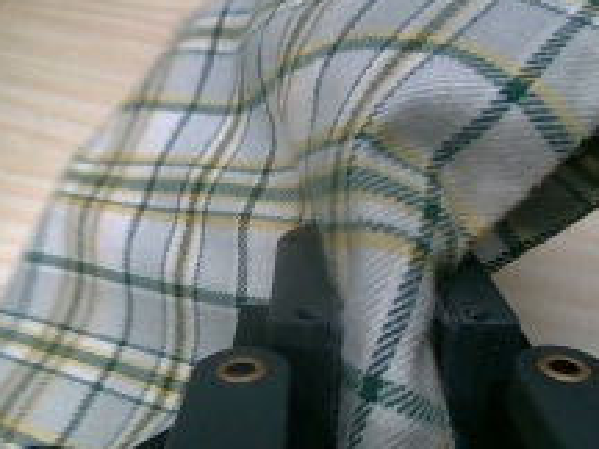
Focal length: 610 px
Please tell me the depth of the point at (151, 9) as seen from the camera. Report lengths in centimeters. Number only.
25.4
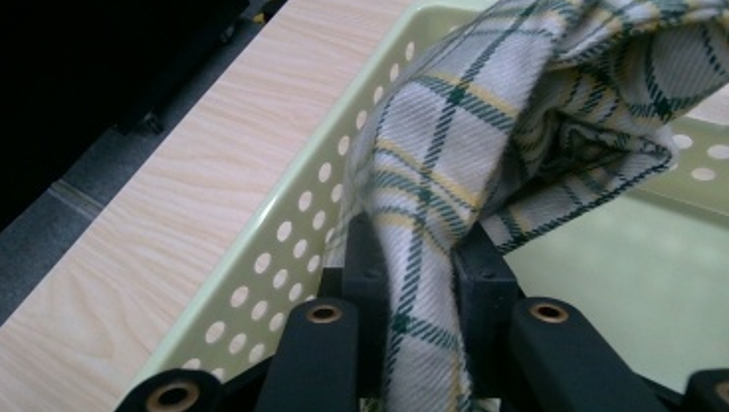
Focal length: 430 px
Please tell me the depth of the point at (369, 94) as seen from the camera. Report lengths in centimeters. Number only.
19.0
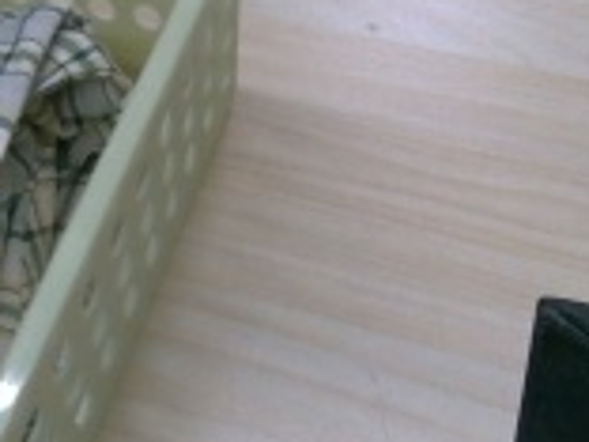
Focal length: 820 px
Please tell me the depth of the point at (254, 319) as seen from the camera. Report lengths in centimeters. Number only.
22.3
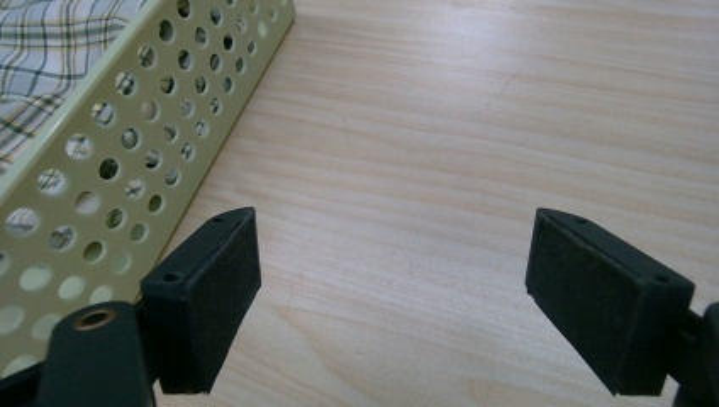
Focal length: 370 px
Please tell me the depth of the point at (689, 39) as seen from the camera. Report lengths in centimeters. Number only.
20.1
